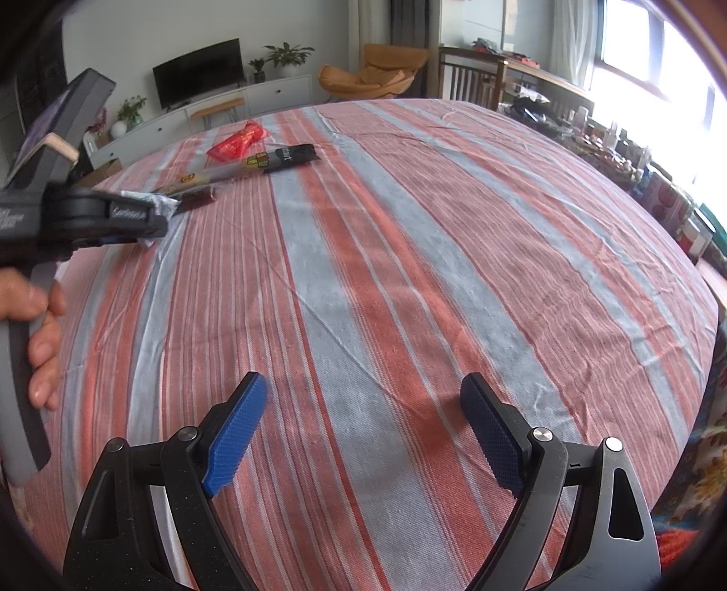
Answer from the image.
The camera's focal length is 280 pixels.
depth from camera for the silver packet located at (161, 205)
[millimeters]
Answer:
It's about 184 mm away.
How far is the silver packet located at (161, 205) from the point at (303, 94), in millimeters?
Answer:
~2663 mm
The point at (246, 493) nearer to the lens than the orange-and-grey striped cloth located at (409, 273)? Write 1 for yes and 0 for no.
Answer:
1
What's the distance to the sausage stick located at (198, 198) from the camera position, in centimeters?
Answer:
22.0 cm.
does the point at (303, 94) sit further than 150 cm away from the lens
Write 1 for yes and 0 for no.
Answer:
1
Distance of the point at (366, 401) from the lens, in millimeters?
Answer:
115 mm or so.
